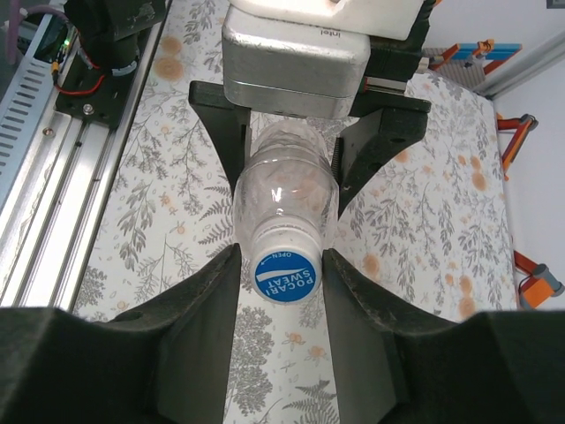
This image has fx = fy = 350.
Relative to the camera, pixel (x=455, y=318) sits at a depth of 56.7 cm.
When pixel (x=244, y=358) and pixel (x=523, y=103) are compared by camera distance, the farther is pixel (x=523, y=103).
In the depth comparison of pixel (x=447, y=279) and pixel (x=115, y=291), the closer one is pixel (x=115, y=291).
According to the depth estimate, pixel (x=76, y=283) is 36.8 cm from the camera.
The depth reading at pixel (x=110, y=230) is 39.6 cm.
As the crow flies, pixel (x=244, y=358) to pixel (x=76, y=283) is 20.5 cm.
